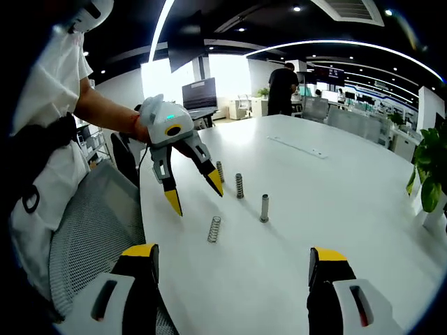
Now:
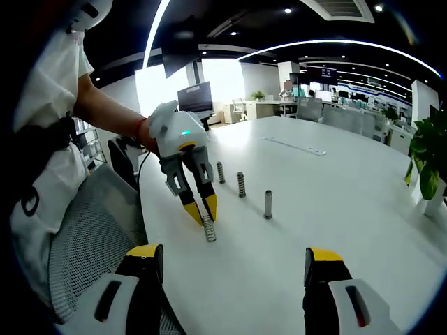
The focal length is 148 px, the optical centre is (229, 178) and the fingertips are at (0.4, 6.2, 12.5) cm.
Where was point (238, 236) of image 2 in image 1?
[234, 239]
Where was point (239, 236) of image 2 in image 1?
[235, 238]
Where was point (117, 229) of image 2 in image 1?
[116, 225]
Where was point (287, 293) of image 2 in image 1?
[284, 296]
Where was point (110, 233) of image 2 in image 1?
[109, 229]
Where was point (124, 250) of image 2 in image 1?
[123, 246]
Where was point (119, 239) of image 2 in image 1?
[118, 234]
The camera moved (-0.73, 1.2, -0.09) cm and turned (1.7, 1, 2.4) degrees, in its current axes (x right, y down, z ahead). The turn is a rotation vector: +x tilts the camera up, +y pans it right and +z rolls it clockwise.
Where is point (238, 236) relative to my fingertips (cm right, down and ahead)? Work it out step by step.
In image 1: (234, 239)
Lens distortion: small
Corrected for the turn = (234, 239) rotated by (-1.7, -1, -2.4) degrees = (234, 244)
Disparity in y = 244 - 236 = 8 px, too small to triangulate
Depth: about 24.0 cm
Right of the camera: about 1.5 cm
Down from the camera: about 10.0 cm
Offset = (right, down, depth) - fingertips = (1.5, 10.0, 24.0) - (0.4, 6.2, 12.5) = (1.1, 3.8, 11.5) cm
Between the fingers? no
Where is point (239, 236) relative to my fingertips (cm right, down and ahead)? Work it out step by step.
In image 1: (235, 238)
Lens distortion: small
Corrected for the turn = (235, 238) rotated by (-1.7, -1, -2.4) degrees = (235, 243)
Disparity in y = 243 - 236 = 7 px, too small to triangulate
Depth: about 24.2 cm
Right of the camera: about 1.6 cm
Down from the camera: about 10.0 cm
Offset = (right, down, depth) - fingertips = (1.6, 10.0, 24.2) - (0.4, 6.2, 12.5) = (1.2, 3.8, 11.7) cm
Between the fingers? no
